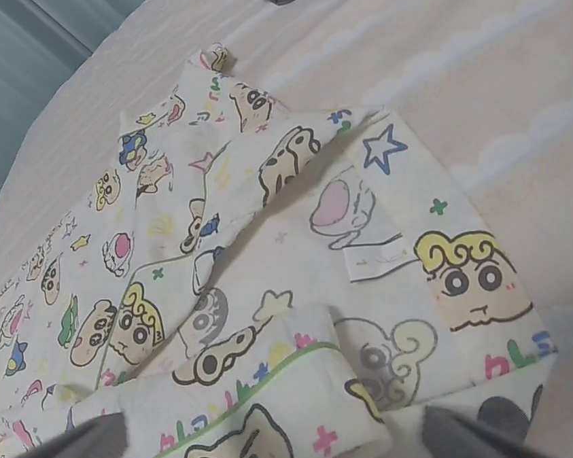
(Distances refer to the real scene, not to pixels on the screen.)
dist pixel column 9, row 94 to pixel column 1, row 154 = 0.348 m
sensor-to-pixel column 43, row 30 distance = 1.123 m
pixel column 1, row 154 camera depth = 1.424 m
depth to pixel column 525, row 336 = 0.098 m
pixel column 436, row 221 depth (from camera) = 0.137 m
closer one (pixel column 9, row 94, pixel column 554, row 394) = pixel column 554, row 394
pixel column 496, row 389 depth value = 0.090 m
